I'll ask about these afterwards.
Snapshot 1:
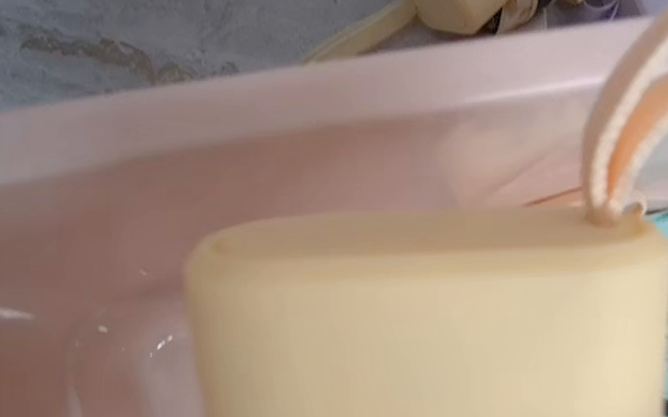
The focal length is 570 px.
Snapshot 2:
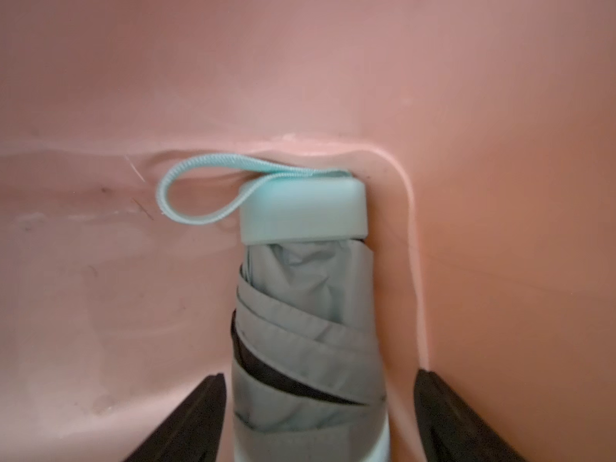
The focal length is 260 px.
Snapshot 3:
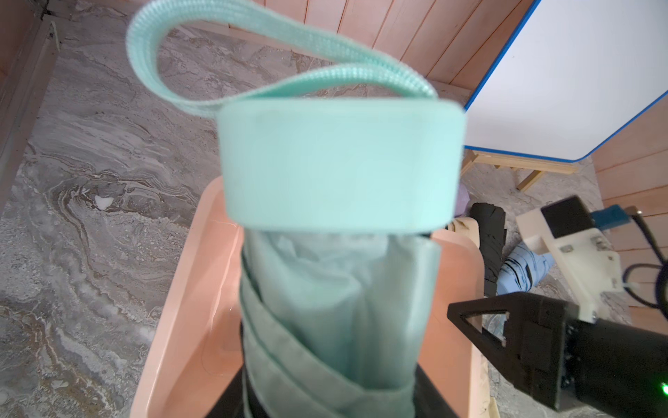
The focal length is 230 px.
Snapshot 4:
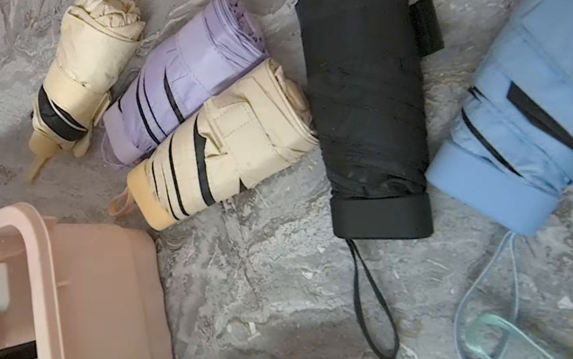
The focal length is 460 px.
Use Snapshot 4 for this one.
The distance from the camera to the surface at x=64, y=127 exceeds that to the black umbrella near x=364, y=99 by 10.3 cm.
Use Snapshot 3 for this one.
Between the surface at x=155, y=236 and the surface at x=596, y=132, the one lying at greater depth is the surface at x=596, y=132.
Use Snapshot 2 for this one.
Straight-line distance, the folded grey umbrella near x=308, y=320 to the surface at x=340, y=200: 4.2 cm.
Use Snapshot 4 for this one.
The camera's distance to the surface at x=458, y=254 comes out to 30.4 cm.
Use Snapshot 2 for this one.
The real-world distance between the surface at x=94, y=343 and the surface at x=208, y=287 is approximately 4.9 cm.
